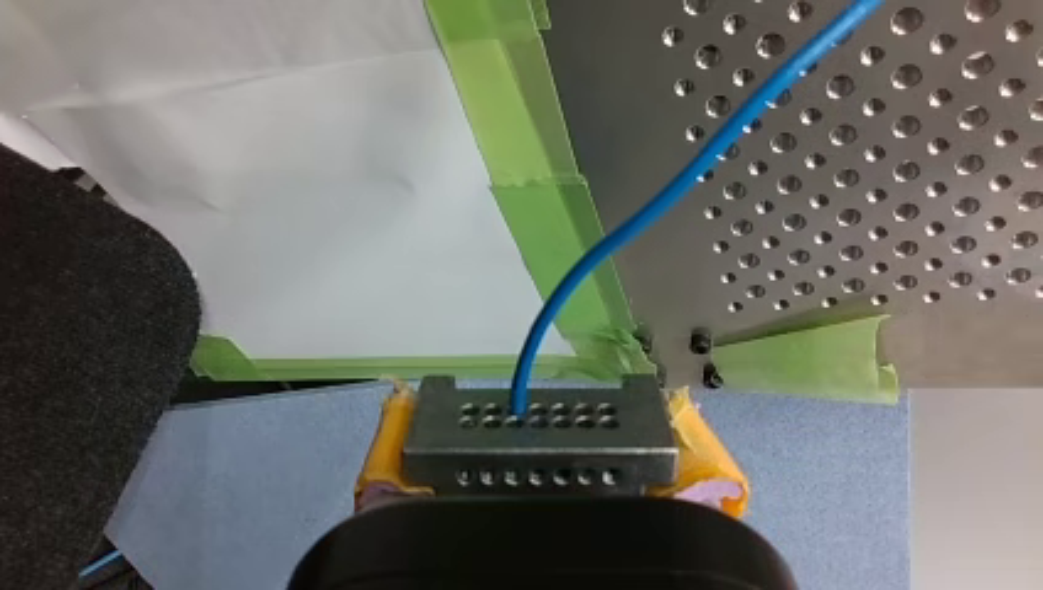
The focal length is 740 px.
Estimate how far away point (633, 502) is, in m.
0.086
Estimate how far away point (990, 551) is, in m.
0.521
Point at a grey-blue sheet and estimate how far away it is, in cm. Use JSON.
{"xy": [239, 485], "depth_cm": 58.3}
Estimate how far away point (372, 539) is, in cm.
8.1
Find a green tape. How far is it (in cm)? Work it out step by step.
Pixel: (815, 362)
Edges: (714, 360), (876, 360)
Size in the image = 876 − 714 = 162 px
Actual size ≈ 7.5 cm
Depth = focal length × actual size / size in the image = 740 × 7.5 / 162 = 34.3 cm
